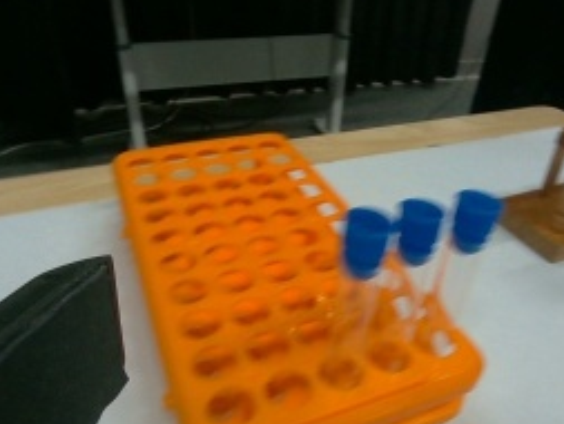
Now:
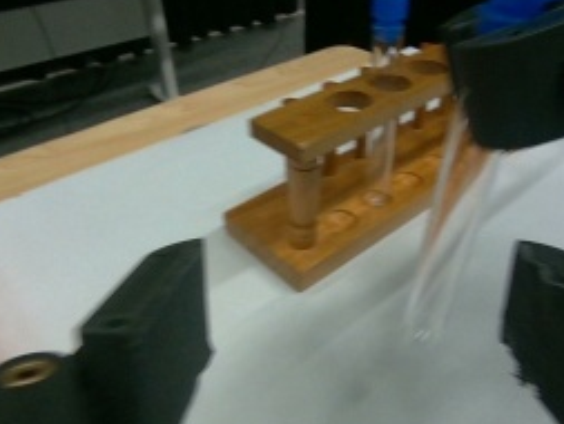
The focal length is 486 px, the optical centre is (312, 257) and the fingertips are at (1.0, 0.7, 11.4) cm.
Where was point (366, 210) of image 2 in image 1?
out of view
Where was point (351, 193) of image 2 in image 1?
out of view
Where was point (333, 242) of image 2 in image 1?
out of view
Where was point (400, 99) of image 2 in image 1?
out of view
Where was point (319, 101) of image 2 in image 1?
out of view
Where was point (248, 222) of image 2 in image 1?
[514, 209]
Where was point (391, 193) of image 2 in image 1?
out of view
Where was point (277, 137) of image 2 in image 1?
out of view
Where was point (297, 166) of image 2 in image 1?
out of view
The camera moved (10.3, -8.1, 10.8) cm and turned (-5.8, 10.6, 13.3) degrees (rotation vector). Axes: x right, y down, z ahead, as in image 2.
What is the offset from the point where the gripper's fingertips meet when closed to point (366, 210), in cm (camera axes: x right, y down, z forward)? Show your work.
Same point in image 1: out of view, so can't triangulate
Depth by eye ~ 28.1 cm
Right of the camera = (x - centre x) * depth / focal length = (366 - 312) * 28.1 / 486 = 3.1 cm
Down from the camera = (y - centre y) * depth / focal length = (210 - 257) * 28.1 / 486 = -2.7 cm
From the fingertips = (right, down, depth) - fingertips = (3.1, -2.7, 28.1) - (1.0, 0.7, 11.4) = (2.1, -3.4, 16.7) cm
Would closing now pinch that exact spot? no
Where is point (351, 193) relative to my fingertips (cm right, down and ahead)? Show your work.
Same point in image 1: out of view, so can't triangulate
Depth by eye ~ 29.4 cm
Right of the camera = (x - centre x) * depth / focal length = (351 - 312) * 29.4 / 486 = 2.4 cm
Down from the camera = (y - centre y) * depth / focal length = (193 - 257) * 29.4 / 486 = -3.9 cm
From the fingertips = (right, down, depth) - fingertips = (2.4, -3.9, 29.4) - (1.0, 0.7, 11.4) = (1.4, -4.6, 18.0) cm
Would closing now pinch that exact spot? no
